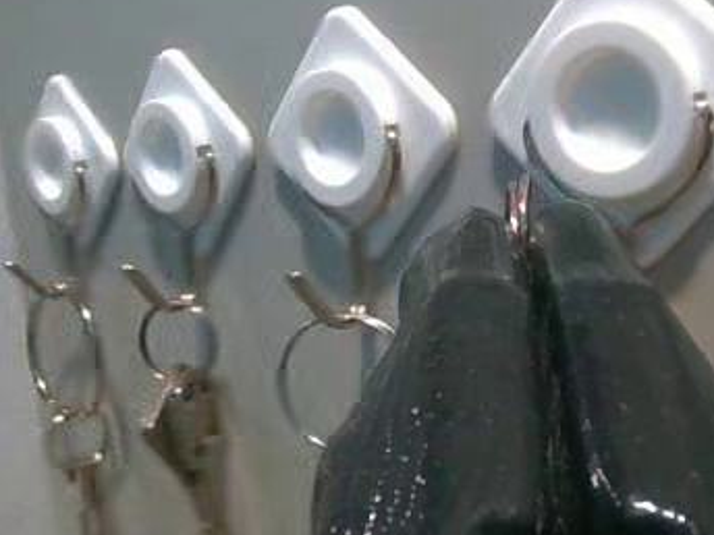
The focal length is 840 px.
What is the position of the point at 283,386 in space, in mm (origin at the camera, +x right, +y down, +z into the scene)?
(-18, 30, 221)

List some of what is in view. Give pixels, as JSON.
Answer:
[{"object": "small key ring", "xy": [513, 200]}]

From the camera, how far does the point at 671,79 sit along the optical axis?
12.4cm

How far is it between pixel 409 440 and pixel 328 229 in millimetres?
138

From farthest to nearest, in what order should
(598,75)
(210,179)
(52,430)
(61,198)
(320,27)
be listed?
(52,430) → (61,198) → (210,179) → (320,27) → (598,75)

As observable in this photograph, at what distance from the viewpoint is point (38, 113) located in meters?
0.275

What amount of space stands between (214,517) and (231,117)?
0.379 feet

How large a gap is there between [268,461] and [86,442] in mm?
95

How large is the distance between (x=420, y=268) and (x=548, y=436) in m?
0.026

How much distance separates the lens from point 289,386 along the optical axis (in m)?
0.219

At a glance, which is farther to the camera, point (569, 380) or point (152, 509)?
point (152, 509)

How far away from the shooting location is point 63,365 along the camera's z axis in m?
0.299

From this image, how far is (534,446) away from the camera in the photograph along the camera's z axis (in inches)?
2.42

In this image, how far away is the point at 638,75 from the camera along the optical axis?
0.130m

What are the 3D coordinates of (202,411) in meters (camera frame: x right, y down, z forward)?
(-0.042, 0.039, 0.244)

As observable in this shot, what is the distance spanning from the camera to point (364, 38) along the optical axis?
171 mm

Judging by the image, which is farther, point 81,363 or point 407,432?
point 81,363

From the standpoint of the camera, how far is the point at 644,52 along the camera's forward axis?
12.7 cm
